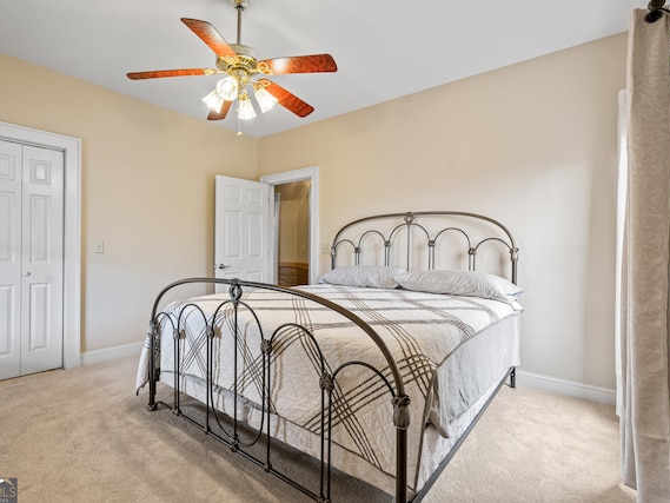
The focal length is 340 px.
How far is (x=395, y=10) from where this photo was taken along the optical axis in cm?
217

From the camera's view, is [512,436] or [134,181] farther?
[134,181]

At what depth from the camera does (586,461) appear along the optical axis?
178 centimetres

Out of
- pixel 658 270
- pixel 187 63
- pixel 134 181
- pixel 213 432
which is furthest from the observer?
pixel 134 181

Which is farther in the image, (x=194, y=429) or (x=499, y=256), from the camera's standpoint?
(x=499, y=256)

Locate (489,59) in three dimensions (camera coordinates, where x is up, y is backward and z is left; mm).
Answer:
(1510, -2746, -1207)

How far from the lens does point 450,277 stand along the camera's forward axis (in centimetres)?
259

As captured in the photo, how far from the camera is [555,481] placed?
5.32ft

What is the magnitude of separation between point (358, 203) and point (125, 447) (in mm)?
2822

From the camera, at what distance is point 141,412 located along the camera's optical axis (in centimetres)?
210

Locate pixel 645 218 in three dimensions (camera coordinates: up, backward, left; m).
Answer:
(0.11, -1.17, -1.02)

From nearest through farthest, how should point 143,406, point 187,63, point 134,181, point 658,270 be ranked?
point 658,270 < point 143,406 < point 187,63 < point 134,181

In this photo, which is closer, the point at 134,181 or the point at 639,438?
the point at 639,438

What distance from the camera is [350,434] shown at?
1267 millimetres

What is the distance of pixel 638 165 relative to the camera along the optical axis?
119cm

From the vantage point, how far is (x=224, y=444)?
70.1 inches

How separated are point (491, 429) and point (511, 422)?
191 millimetres

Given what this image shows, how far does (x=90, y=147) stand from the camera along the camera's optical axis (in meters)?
3.01

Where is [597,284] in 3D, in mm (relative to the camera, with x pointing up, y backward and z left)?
(-231, -2479, -1831)

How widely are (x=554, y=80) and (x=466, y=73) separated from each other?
651mm

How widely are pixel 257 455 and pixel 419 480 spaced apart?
2.98 feet

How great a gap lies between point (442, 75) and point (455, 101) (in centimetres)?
25

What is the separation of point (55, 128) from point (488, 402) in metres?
3.85
